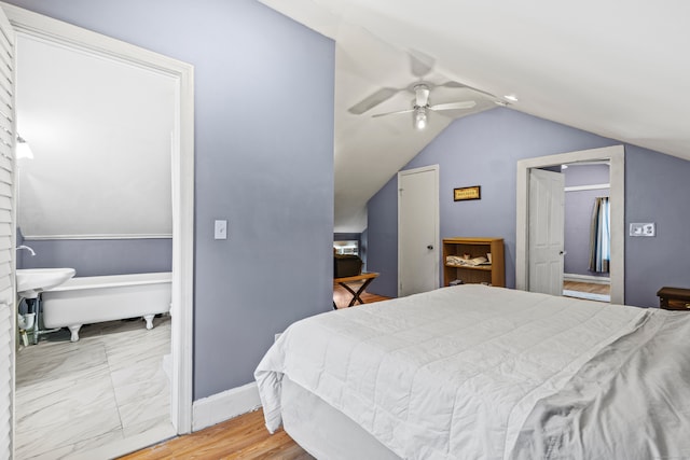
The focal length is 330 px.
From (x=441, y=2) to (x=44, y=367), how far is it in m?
3.87

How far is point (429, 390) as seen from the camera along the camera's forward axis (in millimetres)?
1074

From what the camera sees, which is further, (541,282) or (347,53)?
(541,282)

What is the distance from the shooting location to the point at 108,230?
407cm

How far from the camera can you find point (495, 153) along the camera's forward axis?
13.9 ft

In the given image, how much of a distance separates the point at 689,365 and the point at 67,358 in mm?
4146

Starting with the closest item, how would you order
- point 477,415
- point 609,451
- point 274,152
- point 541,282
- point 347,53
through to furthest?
point 609,451, point 477,415, point 274,152, point 347,53, point 541,282

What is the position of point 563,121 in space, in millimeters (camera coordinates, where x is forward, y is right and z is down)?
(3311, 2194, -1095)

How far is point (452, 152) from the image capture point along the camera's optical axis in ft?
15.3

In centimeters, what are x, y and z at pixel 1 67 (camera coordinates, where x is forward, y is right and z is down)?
(128, -133, -63)

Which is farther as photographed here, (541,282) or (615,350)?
(541,282)

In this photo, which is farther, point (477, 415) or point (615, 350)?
point (615, 350)

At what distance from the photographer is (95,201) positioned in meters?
3.75

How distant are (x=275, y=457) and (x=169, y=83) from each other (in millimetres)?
2859

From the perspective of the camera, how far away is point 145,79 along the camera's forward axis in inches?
108

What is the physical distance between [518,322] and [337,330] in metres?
0.90

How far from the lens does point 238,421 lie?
80.1 inches

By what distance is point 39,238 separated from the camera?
12.2ft

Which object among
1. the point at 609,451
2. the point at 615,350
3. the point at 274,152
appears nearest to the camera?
the point at 609,451

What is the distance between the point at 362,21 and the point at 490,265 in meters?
3.15

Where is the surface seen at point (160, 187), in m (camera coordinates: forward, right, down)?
(3.97, -2.23, -0.51)

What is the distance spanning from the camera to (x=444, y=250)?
4.50 metres

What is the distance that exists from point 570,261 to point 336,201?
18.2 ft
